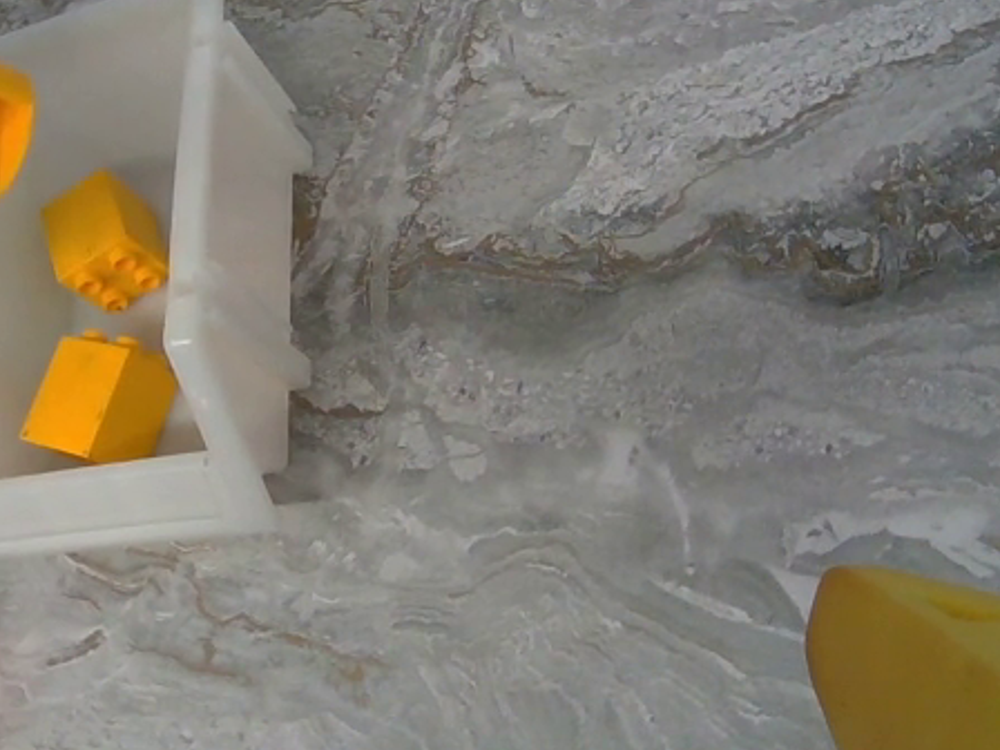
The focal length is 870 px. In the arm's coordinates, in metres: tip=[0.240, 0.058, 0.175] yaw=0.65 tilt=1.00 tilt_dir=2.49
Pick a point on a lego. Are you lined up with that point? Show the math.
Lego: at (106, 242)
Spot straight below the gripper: (624, 699)
Error right in the image ≈ -0.158 m
Error up in the image ≈ 0.156 m
Image right, in the arm's axes = (cos(yaw), sin(yaw)) = (cos(0.65), sin(0.65)) = (0.796, 0.605)
Image up, in the arm's axes = (-sin(yaw), cos(yaw)) = (-0.605, 0.796)
Move = error right * image right + error up * image up = -0.158 * (0.796, 0.605) + 0.156 * (-0.605, 0.796) = (-0.220, 0.029) m
New position = tip + move = (0.240, 0.058) + (-0.220, 0.029) = (0.020, 0.087) m
Distance to move = sqrt((-0.220)^2 + 0.029^2) = 0.222 m
Lined up (within 0.02 m)? 0.222 >= 0.02, so no
